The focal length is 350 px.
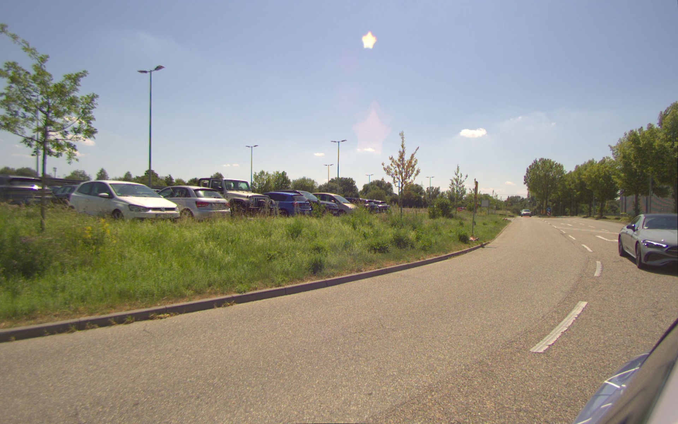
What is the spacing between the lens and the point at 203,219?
1016cm

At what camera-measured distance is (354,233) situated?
11.7 m

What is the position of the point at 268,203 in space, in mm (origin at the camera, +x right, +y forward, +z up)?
(-2699, 14444, 176)

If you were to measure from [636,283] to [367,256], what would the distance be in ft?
18.3

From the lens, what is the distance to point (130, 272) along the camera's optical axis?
5932 mm

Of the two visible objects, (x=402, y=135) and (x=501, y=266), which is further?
(x=402, y=135)

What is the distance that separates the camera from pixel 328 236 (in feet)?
36.1

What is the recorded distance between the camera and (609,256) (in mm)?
11252

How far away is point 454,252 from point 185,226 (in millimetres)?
8206

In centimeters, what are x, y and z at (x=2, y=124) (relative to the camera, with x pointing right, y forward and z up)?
(-549, 580, 132)

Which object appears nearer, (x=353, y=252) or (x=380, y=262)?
(x=380, y=262)

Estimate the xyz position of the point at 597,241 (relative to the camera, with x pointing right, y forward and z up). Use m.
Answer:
(12.05, 16.07, -1.48)

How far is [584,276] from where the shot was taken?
7.97 meters

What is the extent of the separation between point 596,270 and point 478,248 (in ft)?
16.1

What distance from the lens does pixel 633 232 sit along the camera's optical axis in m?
10.5

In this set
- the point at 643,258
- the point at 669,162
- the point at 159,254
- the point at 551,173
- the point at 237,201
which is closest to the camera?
the point at 159,254

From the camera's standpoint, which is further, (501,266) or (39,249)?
(501,266)

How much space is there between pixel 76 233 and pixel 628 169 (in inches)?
1733

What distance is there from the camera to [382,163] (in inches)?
702

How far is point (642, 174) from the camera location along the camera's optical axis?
33543 mm

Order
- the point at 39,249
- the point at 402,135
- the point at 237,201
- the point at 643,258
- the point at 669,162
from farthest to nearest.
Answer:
the point at 669,162
the point at 402,135
the point at 237,201
the point at 643,258
the point at 39,249

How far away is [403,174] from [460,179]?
49.3 feet

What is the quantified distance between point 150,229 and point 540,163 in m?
73.3
